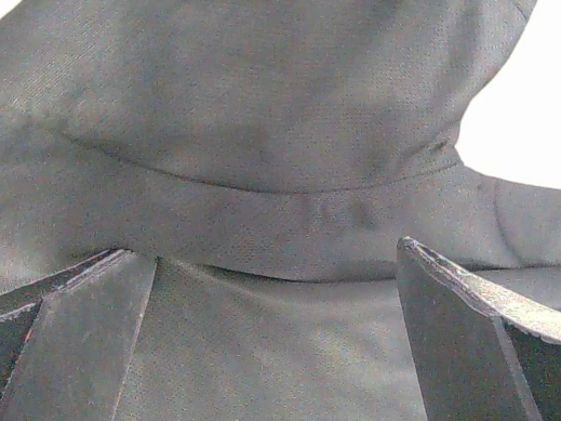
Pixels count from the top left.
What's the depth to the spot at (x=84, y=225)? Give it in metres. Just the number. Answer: 0.141
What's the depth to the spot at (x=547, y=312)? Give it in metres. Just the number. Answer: 0.084
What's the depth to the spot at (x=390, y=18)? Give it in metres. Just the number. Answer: 0.148
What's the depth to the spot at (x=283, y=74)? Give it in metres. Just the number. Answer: 0.144
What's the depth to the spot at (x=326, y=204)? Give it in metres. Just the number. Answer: 0.174
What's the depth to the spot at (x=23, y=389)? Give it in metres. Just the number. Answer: 0.081
